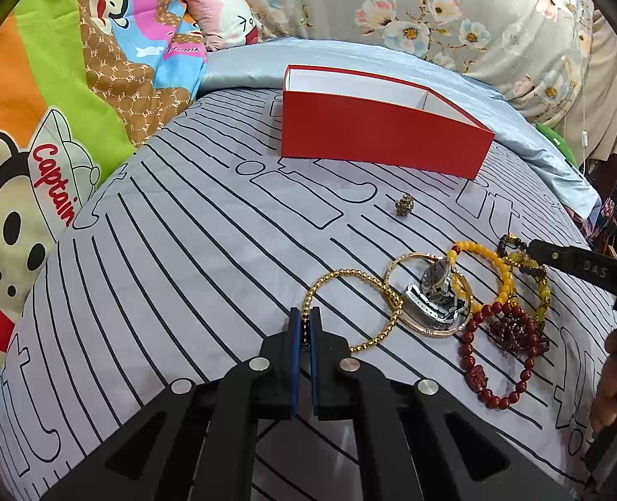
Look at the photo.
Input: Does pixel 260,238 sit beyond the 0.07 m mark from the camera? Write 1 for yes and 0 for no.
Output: 1
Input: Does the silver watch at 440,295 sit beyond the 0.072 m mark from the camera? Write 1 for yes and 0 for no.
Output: 1
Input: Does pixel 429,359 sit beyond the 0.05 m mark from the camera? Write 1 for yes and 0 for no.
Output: 1
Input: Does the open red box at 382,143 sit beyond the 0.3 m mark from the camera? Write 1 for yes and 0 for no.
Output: 0
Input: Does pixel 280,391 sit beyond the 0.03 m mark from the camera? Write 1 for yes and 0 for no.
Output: 1
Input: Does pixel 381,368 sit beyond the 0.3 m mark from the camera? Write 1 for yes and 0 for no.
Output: 0
